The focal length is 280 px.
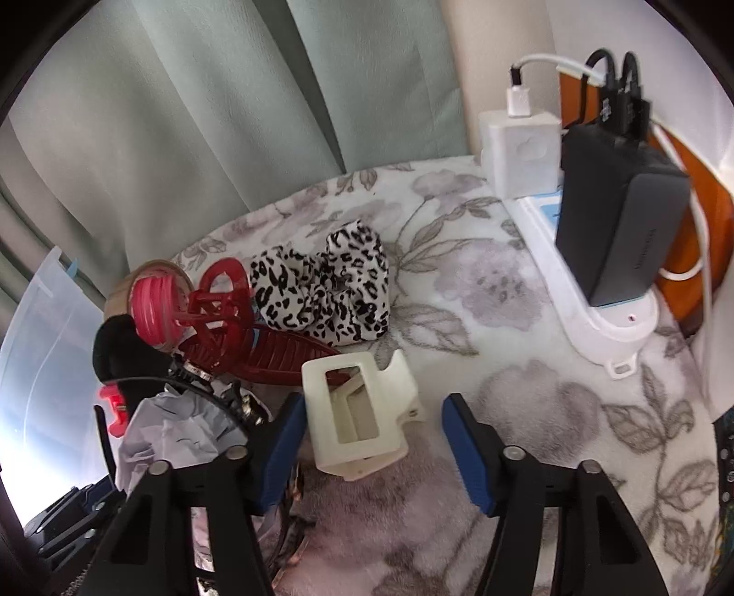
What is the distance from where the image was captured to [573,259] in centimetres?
9.3

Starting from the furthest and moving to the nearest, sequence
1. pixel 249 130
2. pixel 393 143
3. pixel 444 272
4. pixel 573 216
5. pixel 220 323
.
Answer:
pixel 393 143 > pixel 249 130 > pixel 444 272 > pixel 220 323 > pixel 573 216

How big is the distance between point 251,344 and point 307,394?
1.76 inches

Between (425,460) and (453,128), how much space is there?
0.276 metres

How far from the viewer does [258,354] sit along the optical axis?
0.456 feet

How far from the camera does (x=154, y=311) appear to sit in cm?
17.4

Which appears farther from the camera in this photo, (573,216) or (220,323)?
(220,323)

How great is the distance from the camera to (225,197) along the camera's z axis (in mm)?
256

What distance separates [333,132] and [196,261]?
21.9 centimetres

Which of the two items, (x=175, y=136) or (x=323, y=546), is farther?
(x=175, y=136)

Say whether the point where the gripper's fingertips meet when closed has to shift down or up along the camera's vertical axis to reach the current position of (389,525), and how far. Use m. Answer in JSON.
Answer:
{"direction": "down", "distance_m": 0.050}

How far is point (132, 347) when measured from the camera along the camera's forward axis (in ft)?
0.408

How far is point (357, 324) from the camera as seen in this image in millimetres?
145

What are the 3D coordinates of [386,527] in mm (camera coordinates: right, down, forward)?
(6, 88, 98)

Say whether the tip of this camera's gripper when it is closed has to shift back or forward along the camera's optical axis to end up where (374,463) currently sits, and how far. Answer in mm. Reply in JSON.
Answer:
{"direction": "back", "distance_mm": 20}

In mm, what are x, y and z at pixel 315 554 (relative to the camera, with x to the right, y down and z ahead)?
(-26, 109, 97)

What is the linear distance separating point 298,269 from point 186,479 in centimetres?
11.2

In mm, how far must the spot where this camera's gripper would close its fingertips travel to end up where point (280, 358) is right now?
53

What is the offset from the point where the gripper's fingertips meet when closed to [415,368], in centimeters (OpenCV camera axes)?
(2.1, -1.4, 0.7)

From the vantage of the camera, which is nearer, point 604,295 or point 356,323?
point 604,295

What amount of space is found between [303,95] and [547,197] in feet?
0.645

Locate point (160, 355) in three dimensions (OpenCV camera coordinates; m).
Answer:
(-0.133, 0.021, 0.140)

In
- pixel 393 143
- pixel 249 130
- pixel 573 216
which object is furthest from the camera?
pixel 393 143

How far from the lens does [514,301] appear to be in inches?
5.39

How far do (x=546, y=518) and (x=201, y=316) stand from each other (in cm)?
18.0

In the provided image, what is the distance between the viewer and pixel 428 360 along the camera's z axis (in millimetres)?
136

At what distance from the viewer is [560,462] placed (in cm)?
8.8
